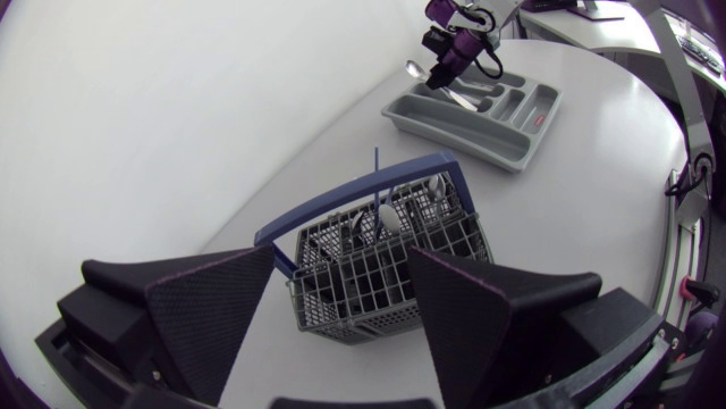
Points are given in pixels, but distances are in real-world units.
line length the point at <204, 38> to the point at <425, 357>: 782 mm
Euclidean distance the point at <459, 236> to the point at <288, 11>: 699 mm
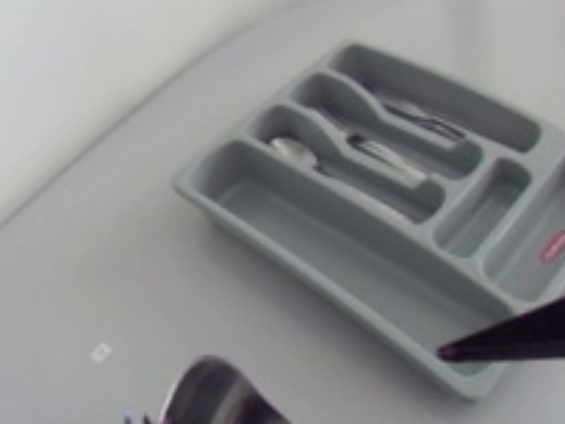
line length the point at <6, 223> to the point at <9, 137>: 109 mm
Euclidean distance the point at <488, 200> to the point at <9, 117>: 545 mm
